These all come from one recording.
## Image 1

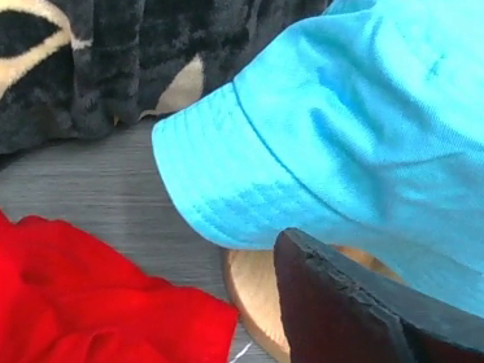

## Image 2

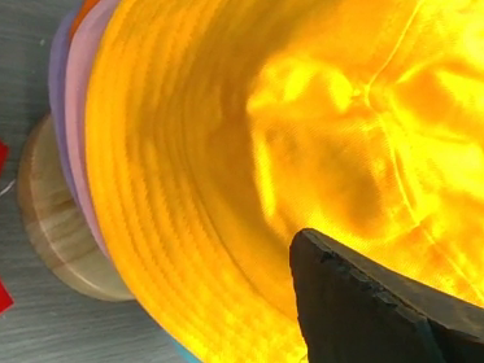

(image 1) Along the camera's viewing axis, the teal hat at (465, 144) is twenty-one centimetres out.
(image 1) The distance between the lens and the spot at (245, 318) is thirty-seven centimetres.
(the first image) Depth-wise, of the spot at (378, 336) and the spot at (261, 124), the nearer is the spot at (378, 336).
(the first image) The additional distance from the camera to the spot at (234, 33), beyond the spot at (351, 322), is twenty-eight centimetres.
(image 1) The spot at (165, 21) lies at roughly thirty-four centimetres from the camera.
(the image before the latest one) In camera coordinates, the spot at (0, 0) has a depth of twenty-eight centimetres.
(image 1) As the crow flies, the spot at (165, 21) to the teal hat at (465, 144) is twenty centimetres.
